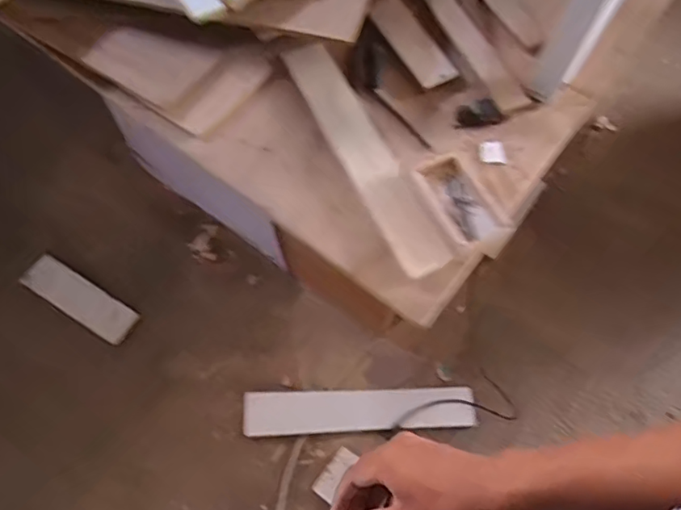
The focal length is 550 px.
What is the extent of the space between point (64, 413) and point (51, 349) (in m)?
0.17

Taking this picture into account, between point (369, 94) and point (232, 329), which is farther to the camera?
point (232, 329)

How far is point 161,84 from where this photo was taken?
32.65 inches

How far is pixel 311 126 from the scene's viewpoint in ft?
2.73

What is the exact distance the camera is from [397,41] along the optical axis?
89.1 cm

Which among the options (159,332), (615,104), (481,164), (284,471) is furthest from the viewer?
(615,104)

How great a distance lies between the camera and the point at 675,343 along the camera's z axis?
139.3cm

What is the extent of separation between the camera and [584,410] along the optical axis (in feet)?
4.40

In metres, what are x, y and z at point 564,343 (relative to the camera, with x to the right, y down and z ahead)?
(0.577, 0.228, 1.401)

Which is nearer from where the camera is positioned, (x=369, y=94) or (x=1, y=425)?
(x=369, y=94)

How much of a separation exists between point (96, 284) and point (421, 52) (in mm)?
1046

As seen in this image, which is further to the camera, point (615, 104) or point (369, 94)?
point (615, 104)

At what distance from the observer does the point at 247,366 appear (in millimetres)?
1416

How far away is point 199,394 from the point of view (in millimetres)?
1364

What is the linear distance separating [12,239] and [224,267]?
1.799 feet

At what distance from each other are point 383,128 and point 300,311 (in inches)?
30.24

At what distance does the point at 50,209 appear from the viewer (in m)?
1.52

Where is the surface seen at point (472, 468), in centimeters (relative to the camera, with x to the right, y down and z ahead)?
(11.0, 17.8, 45.4)

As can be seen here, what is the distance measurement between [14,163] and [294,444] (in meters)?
1.06

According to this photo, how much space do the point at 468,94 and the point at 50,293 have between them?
115.4cm

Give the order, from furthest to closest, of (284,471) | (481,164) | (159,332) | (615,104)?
(615,104) > (159,332) > (284,471) > (481,164)

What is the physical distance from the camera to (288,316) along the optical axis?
1483 mm

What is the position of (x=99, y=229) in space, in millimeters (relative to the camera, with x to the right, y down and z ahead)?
(-659, -70, 1525)
